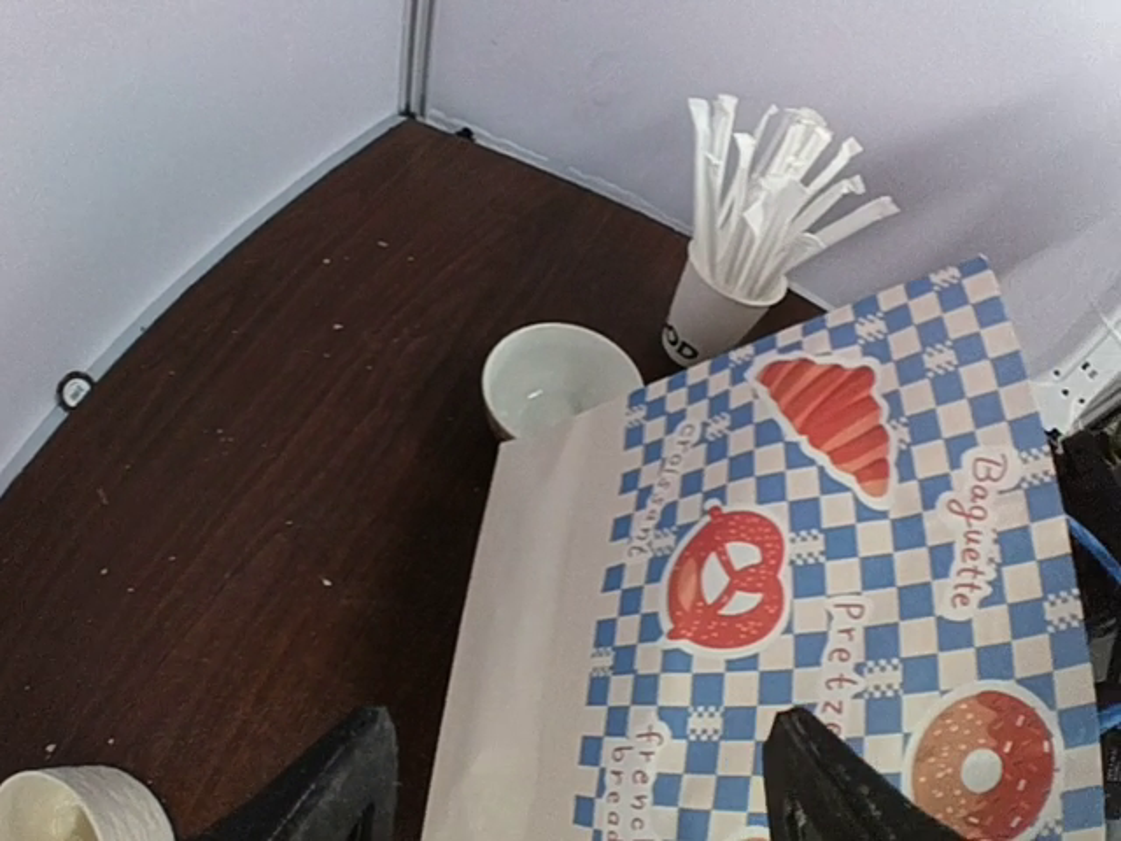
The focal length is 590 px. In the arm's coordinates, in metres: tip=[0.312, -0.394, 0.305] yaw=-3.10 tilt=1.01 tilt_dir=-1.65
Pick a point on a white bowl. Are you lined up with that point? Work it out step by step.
White bowl: at (550, 372)
Spot straight below the gripper: (505, 763)
Offset right in the image ≈ 0.023 m
Offset up in the image ≈ 0.287 m
Image right, in the arm's axes = (cos(yaw), sin(yaw)) = (cos(-3.10), sin(-3.10)) = (-0.999, -0.042)
Image up, in the arm's axes = (-sin(yaw), cos(yaw)) = (0.042, -0.999)
Move = offset right · image right + offset up · image up = 0.023 · (-0.999, -0.042) + 0.287 · (0.042, -0.999) = (-0.011, -0.288) m
Target = tip + move = (0.312, -0.394) + (-0.011, -0.288) = (0.301, -0.682) m
Distance to move = √((-0.011)² + (-0.288)²) = 0.288 m
Lined up (within 0.02 m)? 0.288 ≥ 0.02, so no
